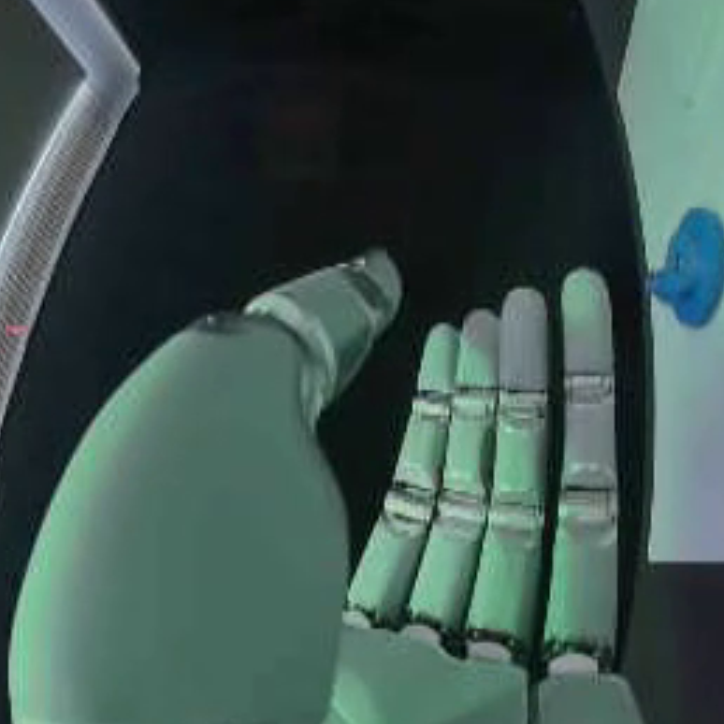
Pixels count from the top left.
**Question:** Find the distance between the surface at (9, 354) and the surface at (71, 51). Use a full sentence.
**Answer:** From the surface at (9, 354) to the surface at (71, 51) it is 112.1 cm.

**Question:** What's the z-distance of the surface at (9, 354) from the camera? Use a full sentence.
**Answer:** The surface at (9, 354) has a depth from the camera of 112.0 cm.

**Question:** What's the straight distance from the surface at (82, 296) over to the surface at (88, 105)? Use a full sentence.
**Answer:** The vector from the surface at (82, 296) to the surface at (88, 105) has a length of 82.4 cm.

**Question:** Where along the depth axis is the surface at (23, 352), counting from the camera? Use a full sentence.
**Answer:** The surface at (23, 352) appears at a camera distance of 120.1 cm.

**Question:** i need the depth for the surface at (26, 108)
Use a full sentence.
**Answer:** From where the picture was taken, the surface at (26, 108) is about 105.2 cm away.

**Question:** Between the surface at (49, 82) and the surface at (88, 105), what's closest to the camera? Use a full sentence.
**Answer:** Of the surface at (88, 105) and the surface at (49, 82), the one nearer the lens is the surface at (49, 82).

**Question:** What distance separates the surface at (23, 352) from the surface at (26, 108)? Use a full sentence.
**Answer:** The distance from the surface at (23, 352) to the surface at (26, 108) is 85.2 cm.

